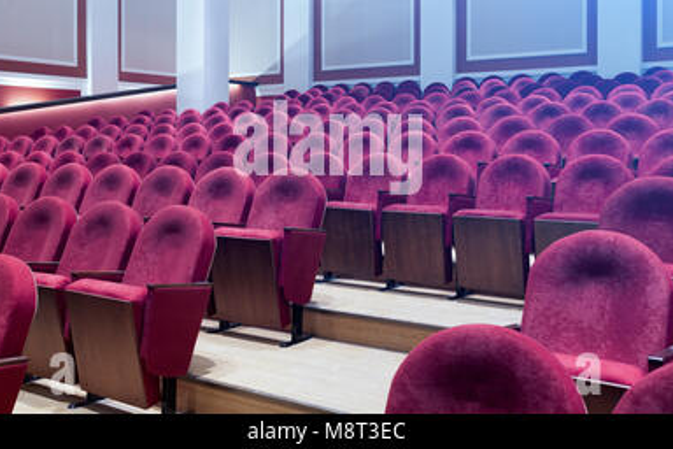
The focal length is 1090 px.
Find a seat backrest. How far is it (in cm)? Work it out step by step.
Pixel: (482, 376)
Edges: (396, 374), (572, 381)
Apparent span = sqrt((572 - 396)^2 + (381 - 374)^2) = 176 px
Actual span ≈ 47.9 cm
Distance from the camera = focal length * actual span / apparent span = 1090 * 47.9 / 176 = 296.7 cm
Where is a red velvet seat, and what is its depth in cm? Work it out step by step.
Pixel: (146, 311)
Edges: (104, 395), (195, 209)
Apparent span = sqrt((195 - 104)^2 + (395 - 209)^2) = 207 px
Actual span ≈ 83.4 cm
Distance from the camera = focal length * actual span / apparent span = 1090 * 83.4 / 207 = 439.2 cm
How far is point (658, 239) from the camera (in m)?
4.482
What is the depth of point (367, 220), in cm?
558.3
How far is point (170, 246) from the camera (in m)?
4.732
